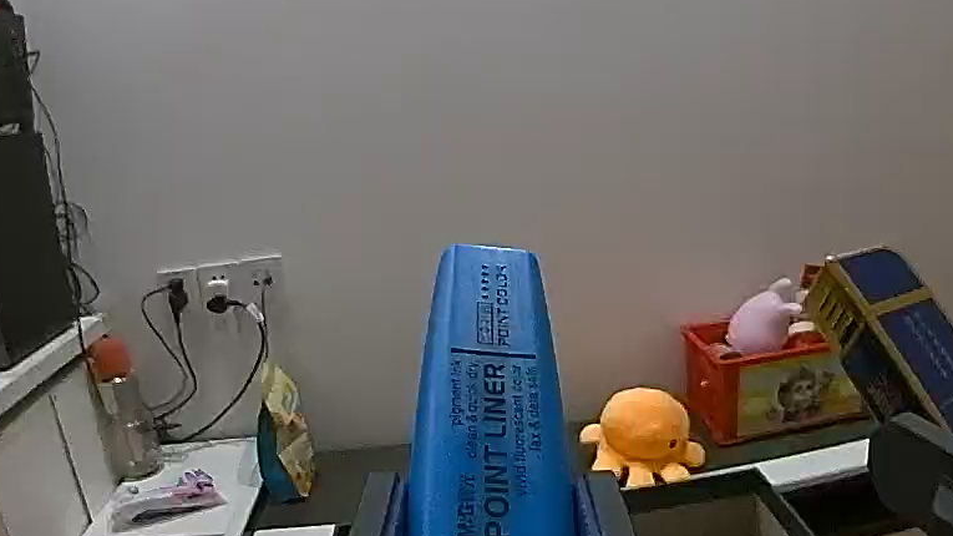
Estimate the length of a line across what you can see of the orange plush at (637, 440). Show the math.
Physical span ≈ 17.1 cm
Edges: (589, 461), (689, 419)
Span in pixels = sqrt((689 - 589)^2 + (461 - 419)^2) = 108 px
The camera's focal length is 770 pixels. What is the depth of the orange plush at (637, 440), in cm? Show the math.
Distance = focal length * physical span / span in pixels = 770 * 17.1 / 108 = 121.9 cm
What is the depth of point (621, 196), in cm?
135.9
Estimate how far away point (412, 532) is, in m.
0.107
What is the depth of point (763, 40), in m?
1.312
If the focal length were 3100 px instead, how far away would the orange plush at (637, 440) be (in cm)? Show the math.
Distance = focal length * physical span / span in pixels = 3100 * 17.1 / 108 = 490.8 cm
